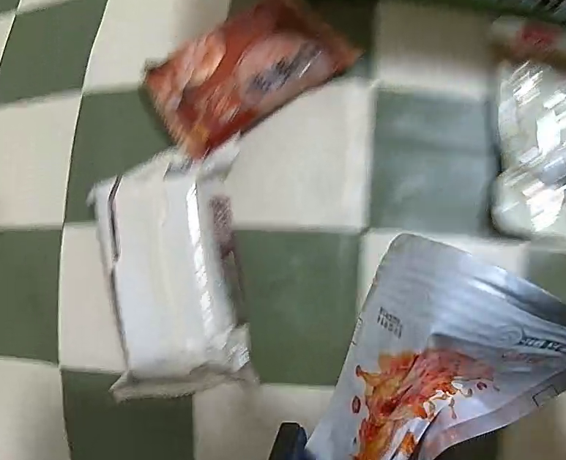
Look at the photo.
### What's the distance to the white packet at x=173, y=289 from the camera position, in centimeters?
Approx. 20.7 centimeters

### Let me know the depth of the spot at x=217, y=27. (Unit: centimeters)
Approx. 22.3 centimeters

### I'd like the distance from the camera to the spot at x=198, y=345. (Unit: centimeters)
Approx. 20.3 centimeters

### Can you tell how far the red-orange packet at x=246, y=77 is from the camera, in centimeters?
Approx. 21.4 centimeters

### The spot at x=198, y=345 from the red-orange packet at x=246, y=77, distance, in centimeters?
Approx. 13.0 centimeters

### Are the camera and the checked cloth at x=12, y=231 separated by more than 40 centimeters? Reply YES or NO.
NO

